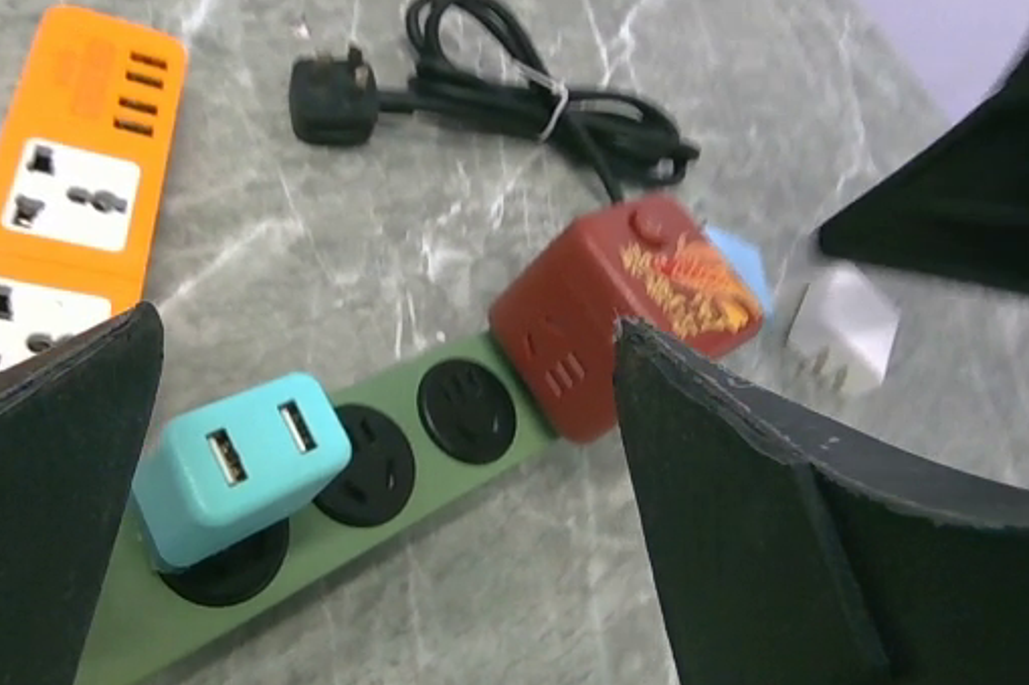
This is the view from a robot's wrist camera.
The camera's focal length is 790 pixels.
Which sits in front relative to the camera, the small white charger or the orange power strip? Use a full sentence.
Between the small white charger and the orange power strip, the one closer to the camera is the orange power strip.
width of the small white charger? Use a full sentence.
To fit around the small white charger, the fingers should spread 56 millimeters.
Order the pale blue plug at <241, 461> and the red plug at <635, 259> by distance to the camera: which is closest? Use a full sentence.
In the depth comparison of the pale blue plug at <241, 461> and the red plug at <635, 259>, the closer one is the pale blue plug.
